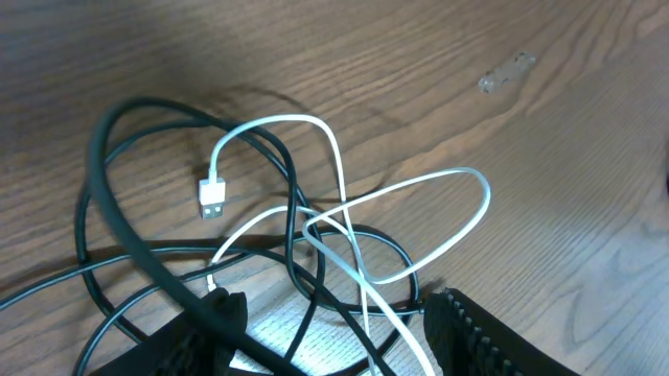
<question>From which side of the photo should a sideways-moving cover start so that the small pale fleck at (x=506, y=71) stays visible longer than the white plug at (x=212, y=196), left or right?
(A) left
(B) right</question>
<answer>A</answer>
<question>Reading the picture like a line of English text, which of the white plug at (x=212, y=196) or the small pale fleck at (x=506, y=71) would you reach first?
(A) the white plug
(B) the small pale fleck</question>
<answer>A</answer>
